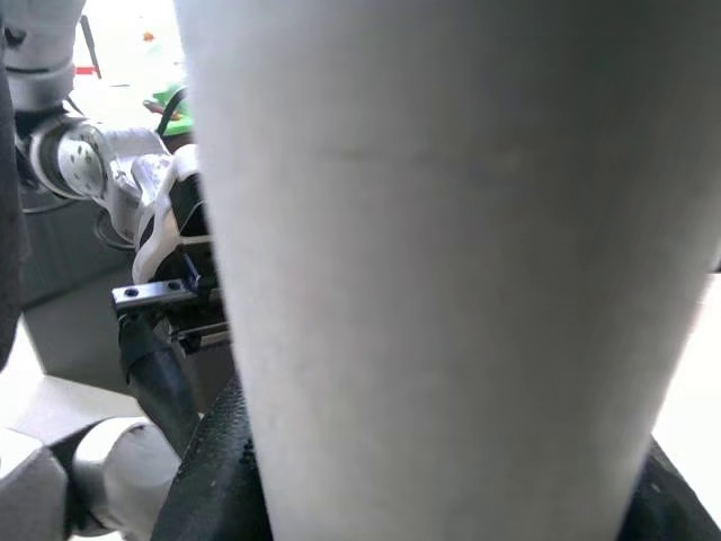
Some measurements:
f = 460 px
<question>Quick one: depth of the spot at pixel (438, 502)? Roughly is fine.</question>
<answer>Its depth is about 6cm.</answer>
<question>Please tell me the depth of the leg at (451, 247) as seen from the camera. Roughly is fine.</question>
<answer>Somewhere near 5cm.</answer>
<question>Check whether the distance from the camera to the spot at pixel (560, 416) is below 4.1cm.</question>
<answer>no</answer>
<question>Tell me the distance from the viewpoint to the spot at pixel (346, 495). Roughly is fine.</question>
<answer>That's 6cm.</answer>
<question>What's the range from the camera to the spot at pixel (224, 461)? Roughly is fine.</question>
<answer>The depth is 7cm.</answer>
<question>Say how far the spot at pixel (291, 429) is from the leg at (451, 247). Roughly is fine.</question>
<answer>Approximately 3cm.</answer>
